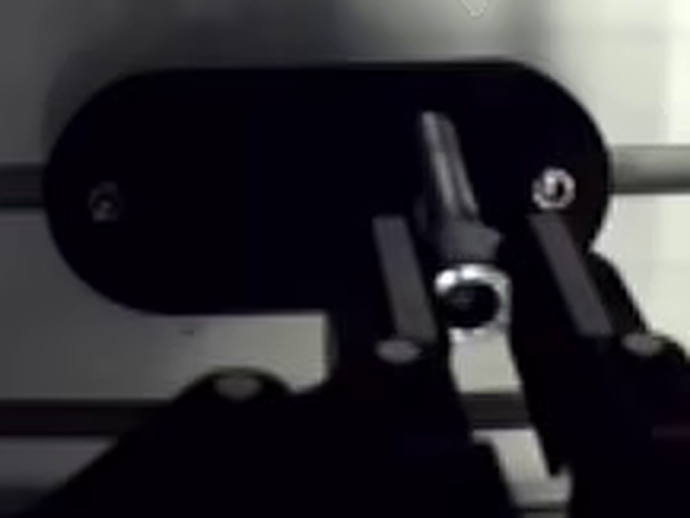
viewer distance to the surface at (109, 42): 21.9 centimeters
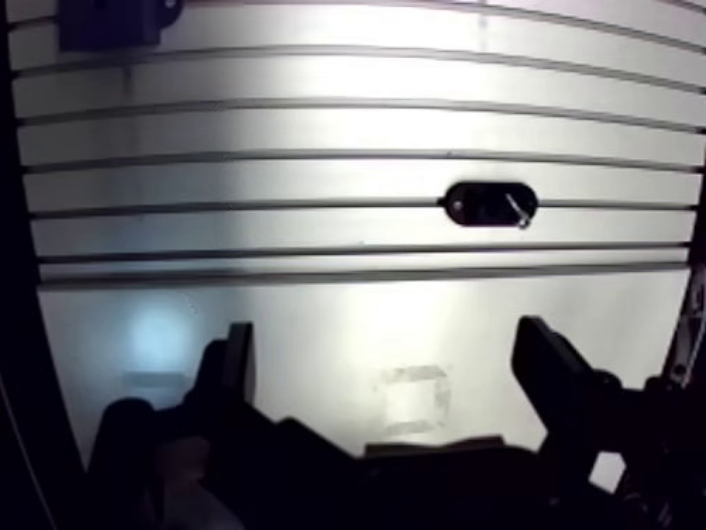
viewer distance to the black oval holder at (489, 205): 54.2 centimeters
